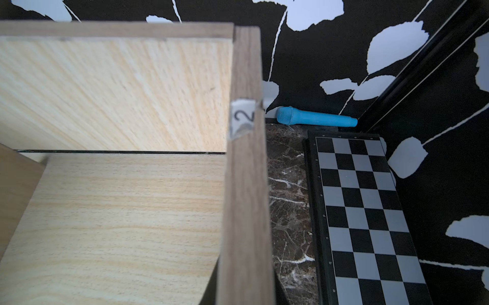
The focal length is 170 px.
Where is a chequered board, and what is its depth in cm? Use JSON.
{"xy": [372, 261], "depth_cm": 31.7}
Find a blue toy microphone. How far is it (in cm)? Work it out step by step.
Location: (291, 116)
Edges: (276, 115), (353, 117)
Apparent size = √((353 − 276)² + (117 − 115)²) = 77 px
Actual size ≈ 22.4 cm
Distance from the camera = focal length × actual size / apparent size = 170 × 22.4 / 77 = 49.5 cm
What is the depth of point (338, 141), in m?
0.422
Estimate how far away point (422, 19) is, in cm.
28.4
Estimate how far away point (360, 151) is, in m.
0.411
